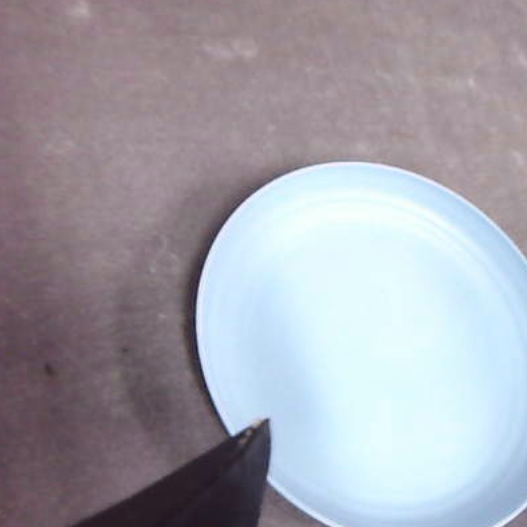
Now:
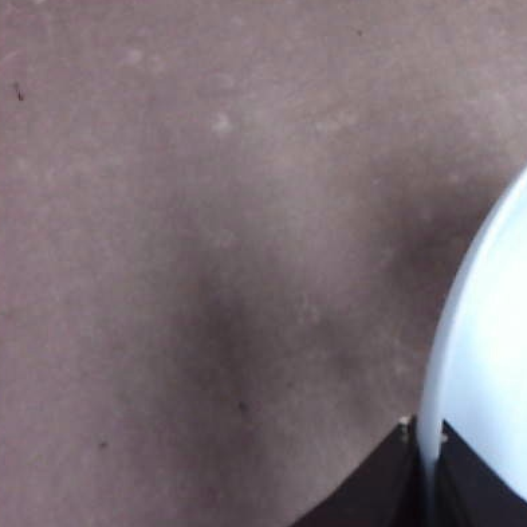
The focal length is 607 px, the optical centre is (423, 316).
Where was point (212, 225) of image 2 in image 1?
[45, 123]
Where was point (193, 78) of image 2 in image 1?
out of view
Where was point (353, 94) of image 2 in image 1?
[254, 27]
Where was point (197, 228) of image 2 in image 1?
[22, 121]
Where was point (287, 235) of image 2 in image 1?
[150, 159]
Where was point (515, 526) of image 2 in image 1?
on the gripper
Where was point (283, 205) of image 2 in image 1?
[149, 123]
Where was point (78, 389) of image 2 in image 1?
out of view
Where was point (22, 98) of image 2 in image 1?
out of view
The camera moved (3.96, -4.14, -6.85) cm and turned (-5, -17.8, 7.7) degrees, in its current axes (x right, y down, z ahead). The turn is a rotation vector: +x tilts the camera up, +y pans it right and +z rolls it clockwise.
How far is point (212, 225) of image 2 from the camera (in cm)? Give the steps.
Same point in image 1: (45, 123)
Lens distortion: small
With the camera's turn undone = (45, 123) rotated by (5, 17.8, -7.7) degrees = (242, 128)
Parallax in y = 128 − 225 = -97 px
Pixels from centre = 128 − 316 = -188 px
Depth = (focal length × move down − pixels from centre × move ahead) / parallax = (607 × (-4.14) − (-188) × (-6.85)) / (-97) = (-2512.98 − 1287.8) / (-97) = -3800.78 / (-97) = 39.2 cm
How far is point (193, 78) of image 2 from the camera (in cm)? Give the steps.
Same point in image 1: out of view, so can't triangulate
Depth by eye ≈ 43.3 cm
